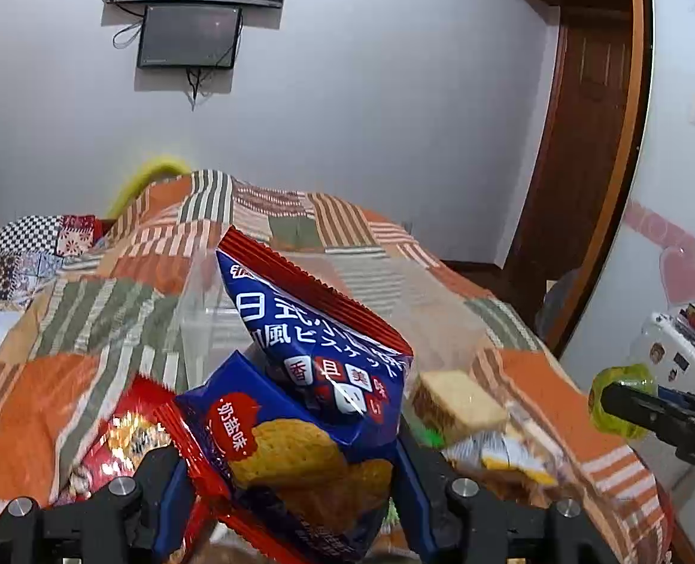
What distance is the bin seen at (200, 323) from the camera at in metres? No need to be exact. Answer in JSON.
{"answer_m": 0.25}
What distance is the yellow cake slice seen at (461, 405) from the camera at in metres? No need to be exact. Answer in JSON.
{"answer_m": 0.26}
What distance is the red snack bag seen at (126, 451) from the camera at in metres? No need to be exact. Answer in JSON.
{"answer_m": 0.16}
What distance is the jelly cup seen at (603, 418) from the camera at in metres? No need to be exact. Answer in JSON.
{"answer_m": 0.17}
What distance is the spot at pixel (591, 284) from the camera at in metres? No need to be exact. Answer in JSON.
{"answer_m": 1.23}
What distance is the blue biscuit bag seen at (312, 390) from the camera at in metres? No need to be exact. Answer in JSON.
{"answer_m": 0.08}
